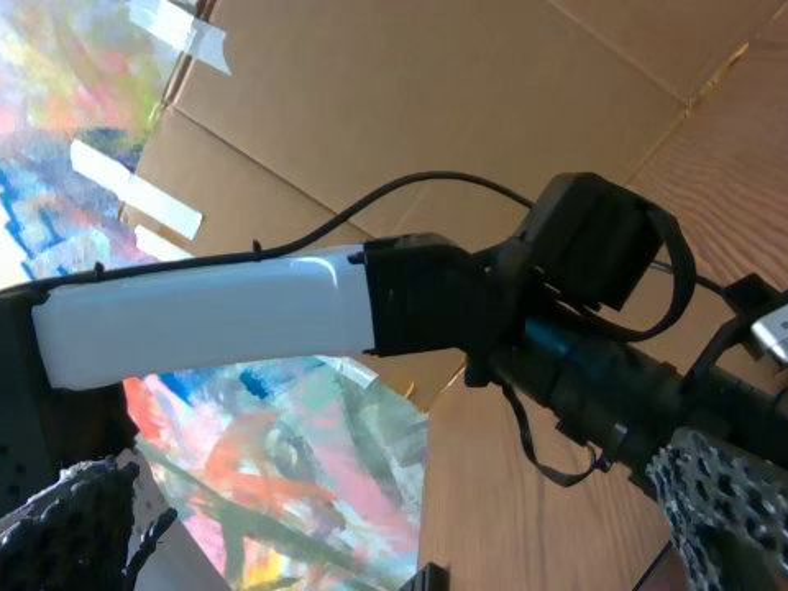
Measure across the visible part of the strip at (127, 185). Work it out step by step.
Real size ≈ 23.7 cm
Opposite edges: (71, 150), (198, 229)
Apparent size = sqrt((198 - 71)^2 + (229 - 150)^2) = 150 px
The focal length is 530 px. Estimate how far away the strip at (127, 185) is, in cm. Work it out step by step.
Depth = focal length * real size / apparent size = 530 * 23.7 / 150 = 83.7 cm
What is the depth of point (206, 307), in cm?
27.2
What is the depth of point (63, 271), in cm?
94.0
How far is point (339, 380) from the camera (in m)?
0.946
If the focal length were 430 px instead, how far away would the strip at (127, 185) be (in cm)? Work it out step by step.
Depth = focal length * real size / apparent size = 430 * 23.7 / 150 = 67.9 cm
